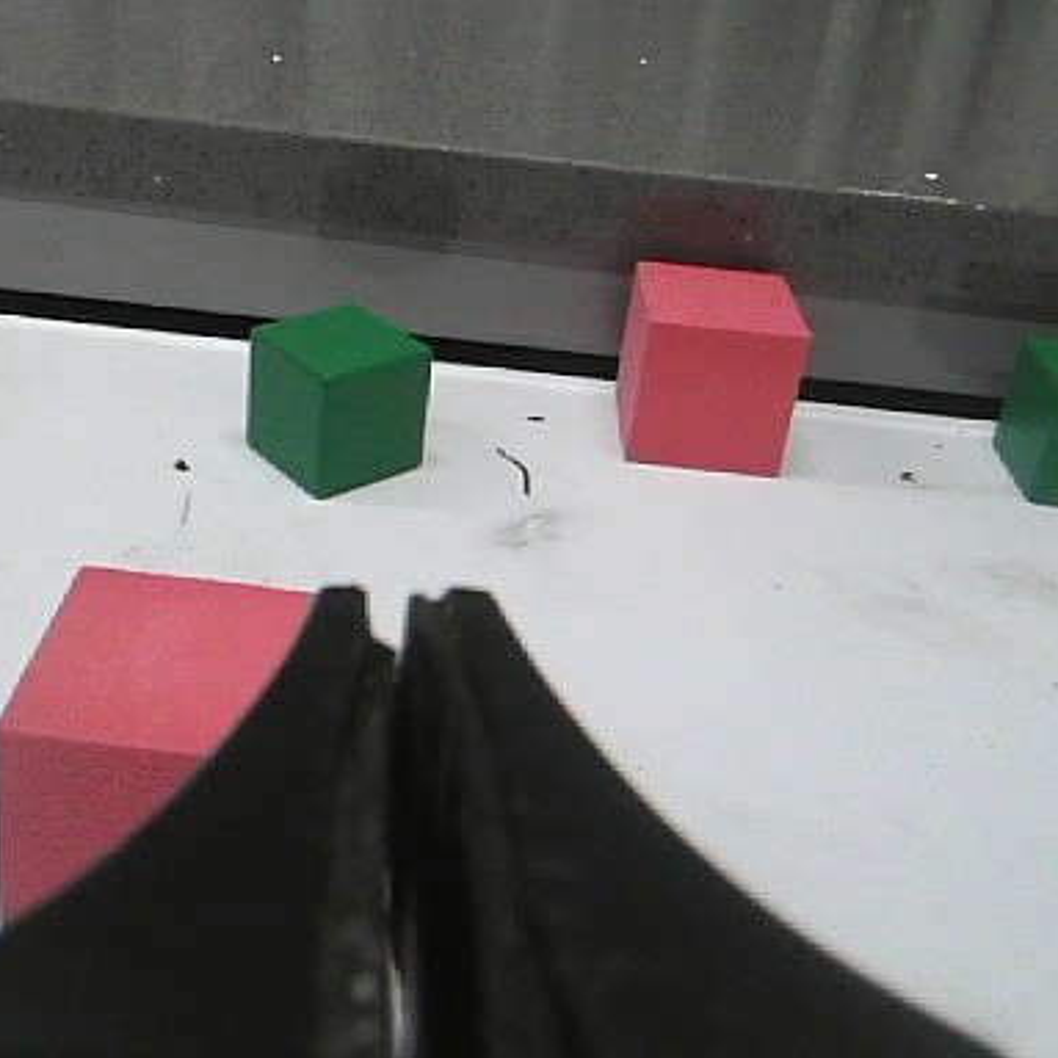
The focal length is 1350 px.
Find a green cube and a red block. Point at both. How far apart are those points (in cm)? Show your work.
Green cube: pixel (341, 382), depth ≈ 46.5 cm
Red block: pixel (714, 354), depth ≈ 50.2 cm
Difference in the image plane ≈ 13.6 cm
Depth difference = 50.2 − 46.5 = 3.7 cm
Distance = √(difference in the image plane² + depth difference²) = √(13.6² + 3.7²) = 14.1 cm
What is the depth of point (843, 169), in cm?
57.2
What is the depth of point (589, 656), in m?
0.416
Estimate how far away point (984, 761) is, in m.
0.388
